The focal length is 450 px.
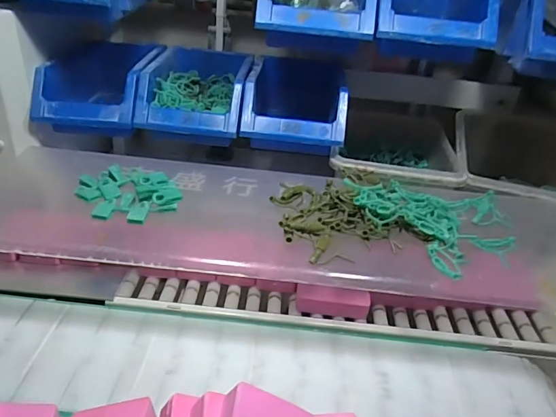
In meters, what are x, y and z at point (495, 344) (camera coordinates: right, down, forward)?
(0.228, 0.143, 0.471)

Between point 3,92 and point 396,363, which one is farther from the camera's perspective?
point 3,92

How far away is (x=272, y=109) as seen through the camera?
0.686 metres

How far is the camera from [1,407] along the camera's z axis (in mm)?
322

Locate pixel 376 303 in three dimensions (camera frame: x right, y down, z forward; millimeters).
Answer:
(111, 108, 508)

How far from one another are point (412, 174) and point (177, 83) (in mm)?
328

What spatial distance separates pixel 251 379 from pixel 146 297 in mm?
161

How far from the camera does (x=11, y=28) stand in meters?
0.493

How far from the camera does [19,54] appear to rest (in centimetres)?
51.2

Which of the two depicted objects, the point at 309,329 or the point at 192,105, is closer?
the point at 309,329

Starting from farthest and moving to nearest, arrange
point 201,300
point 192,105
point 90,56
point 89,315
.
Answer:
point 90,56, point 192,105, point 201,300, point 89,315

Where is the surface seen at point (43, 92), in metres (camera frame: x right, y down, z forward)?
(-0.287, -0.143, 0.550)

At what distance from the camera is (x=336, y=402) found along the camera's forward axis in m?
0.388

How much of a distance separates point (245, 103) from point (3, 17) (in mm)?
274

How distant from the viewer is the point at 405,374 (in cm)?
41.8

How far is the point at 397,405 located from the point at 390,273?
11.4 centimetres

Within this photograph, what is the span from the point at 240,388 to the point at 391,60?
1.709 ft

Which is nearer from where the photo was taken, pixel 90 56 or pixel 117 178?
pixel 117 178

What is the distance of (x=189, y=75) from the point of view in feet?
2.112

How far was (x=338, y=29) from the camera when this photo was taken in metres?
0.462

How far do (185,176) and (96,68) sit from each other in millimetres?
293

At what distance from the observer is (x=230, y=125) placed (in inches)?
20.74

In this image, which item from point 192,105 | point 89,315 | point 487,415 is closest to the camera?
point 487,415
